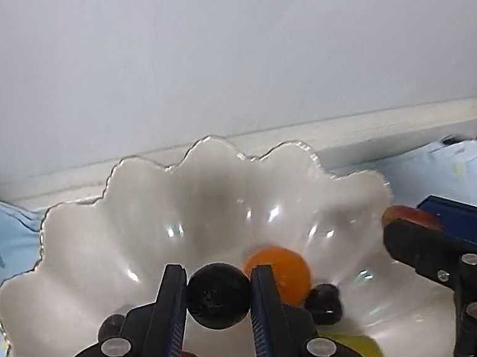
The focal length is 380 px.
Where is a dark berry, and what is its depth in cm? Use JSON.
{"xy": [220, 287], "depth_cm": 12.0}
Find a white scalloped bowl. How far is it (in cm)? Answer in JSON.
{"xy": [216, 206], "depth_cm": 28.2}
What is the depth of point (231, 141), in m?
0.300
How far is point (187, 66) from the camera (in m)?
0.243
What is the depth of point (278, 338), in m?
0.083
